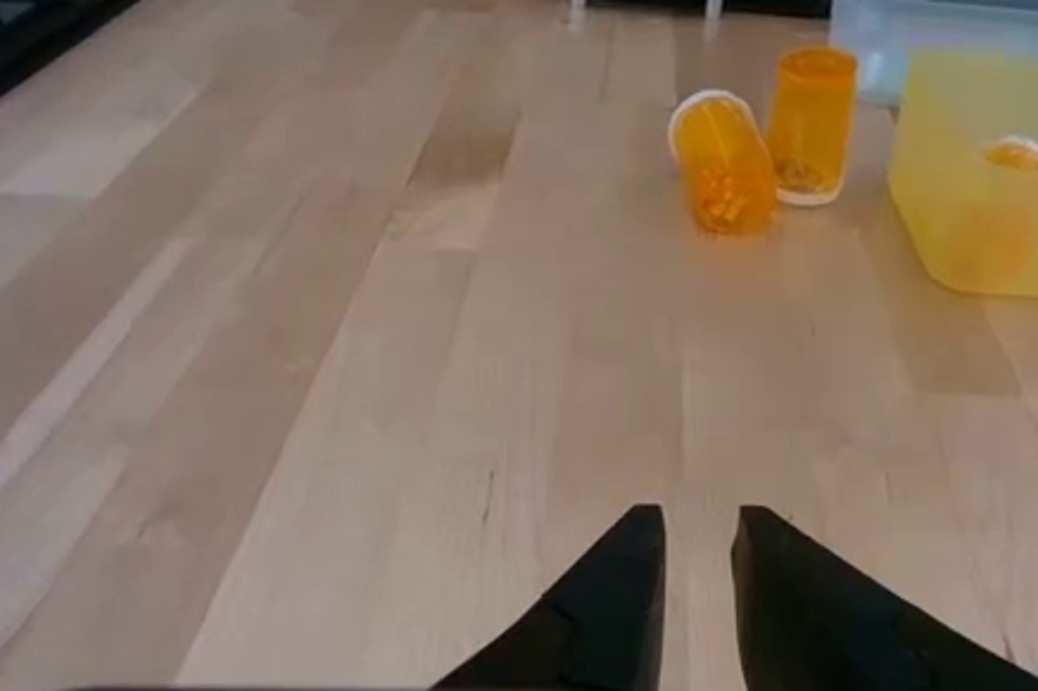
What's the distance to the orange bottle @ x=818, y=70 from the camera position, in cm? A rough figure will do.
38 centimeters
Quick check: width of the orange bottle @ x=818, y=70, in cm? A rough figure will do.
4 centimeters
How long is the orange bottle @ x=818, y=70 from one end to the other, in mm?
79 millimeters
